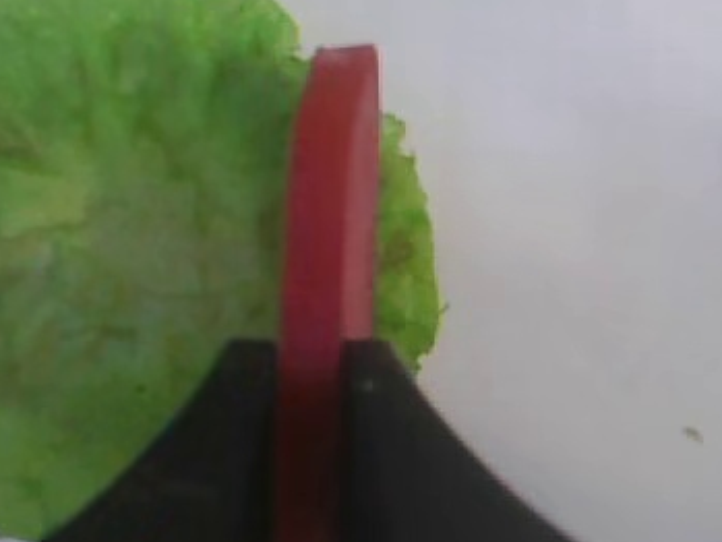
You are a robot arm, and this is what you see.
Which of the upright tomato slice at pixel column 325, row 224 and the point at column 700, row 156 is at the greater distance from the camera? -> point at column 700, row 156
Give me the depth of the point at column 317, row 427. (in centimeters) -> 11.1
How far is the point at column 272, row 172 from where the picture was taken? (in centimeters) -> 21.7
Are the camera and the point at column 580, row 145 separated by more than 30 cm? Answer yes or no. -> no
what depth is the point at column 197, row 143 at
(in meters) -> 0.221
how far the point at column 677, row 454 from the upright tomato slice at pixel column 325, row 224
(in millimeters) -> 139
